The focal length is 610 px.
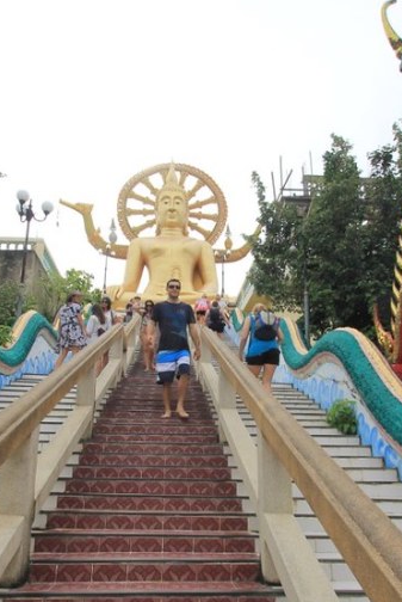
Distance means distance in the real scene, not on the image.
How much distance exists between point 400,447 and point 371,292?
6.64 metres

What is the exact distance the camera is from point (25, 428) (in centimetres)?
271

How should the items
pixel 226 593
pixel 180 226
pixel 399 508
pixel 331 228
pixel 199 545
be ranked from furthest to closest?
1. pixel 180 226
2. pixel 331 228
3. pixel 399 508
4. pixel 199 545
5. pixel 226 593

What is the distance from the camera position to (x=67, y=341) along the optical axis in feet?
24.4

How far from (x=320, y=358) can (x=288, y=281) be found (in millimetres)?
5236

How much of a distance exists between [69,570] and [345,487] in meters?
1.76

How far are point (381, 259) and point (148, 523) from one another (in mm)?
9035

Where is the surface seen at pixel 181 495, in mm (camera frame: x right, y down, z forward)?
(-129, 1311, 3985)

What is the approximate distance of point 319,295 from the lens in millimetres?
11276

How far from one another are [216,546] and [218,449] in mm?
1608

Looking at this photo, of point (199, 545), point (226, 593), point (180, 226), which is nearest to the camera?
point (226, 593)

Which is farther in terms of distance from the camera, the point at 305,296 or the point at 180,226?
the point at 180,226

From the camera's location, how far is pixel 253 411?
3097mm

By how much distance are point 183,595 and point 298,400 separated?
501cm

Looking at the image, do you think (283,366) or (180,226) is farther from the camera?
(180,226)

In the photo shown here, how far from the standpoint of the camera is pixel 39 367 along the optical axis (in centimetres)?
936

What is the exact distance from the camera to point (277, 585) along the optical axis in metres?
2.90

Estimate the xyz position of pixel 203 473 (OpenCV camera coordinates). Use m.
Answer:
(0.02, 1.27, 4.37)

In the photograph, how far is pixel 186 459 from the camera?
182 inches

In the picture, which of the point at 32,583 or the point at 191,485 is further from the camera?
the point at 191,485

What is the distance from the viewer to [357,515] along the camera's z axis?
66.0 inches

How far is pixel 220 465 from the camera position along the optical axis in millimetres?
4591

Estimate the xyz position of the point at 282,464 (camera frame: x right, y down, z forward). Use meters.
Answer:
(0.36, 0.73, 2.65)
